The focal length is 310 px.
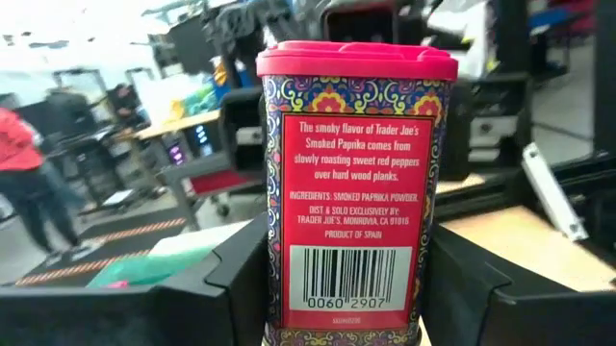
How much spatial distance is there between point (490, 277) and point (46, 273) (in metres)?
3.798

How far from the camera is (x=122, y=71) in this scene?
4593mm

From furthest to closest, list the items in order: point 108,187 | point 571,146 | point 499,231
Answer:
point 108,187 > point 571,146 > point 499,231

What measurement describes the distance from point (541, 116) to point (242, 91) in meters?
4.071

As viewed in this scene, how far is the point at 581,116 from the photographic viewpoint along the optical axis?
10.031 feet

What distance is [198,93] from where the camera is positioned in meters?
2.243

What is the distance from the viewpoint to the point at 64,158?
3.836m

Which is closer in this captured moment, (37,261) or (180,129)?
(180,129)

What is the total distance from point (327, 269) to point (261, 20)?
1.276 feet

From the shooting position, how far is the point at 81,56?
14.477 feet

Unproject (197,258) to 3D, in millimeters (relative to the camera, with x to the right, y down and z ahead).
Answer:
(-211, 153, 582)

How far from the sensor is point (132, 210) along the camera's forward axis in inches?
153.30

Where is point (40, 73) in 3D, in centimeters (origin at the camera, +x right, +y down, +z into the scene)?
(-364.9, -139.0, 417.5)

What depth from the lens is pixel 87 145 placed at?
155.75 inches

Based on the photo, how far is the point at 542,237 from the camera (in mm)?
439

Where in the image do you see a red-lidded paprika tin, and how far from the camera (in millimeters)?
[356,187], 70 millimeters

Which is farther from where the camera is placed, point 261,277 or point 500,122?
point 500,122

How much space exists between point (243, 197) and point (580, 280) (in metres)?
2.999
